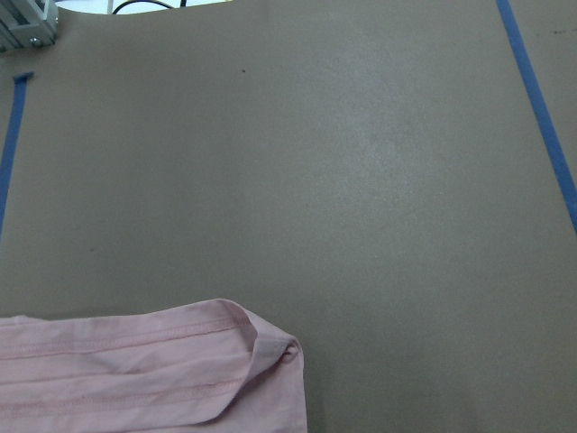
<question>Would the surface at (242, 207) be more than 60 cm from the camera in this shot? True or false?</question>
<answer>false</answer>
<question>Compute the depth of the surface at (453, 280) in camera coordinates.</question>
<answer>26.2 cm</answer>
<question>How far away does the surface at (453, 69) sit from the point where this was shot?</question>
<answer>31.9 cm</answer>
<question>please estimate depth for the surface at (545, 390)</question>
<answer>23.6 cm</answer>
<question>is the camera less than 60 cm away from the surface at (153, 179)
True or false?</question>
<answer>true</answer>
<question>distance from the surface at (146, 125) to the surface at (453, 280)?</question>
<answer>24.7 cm</answer>
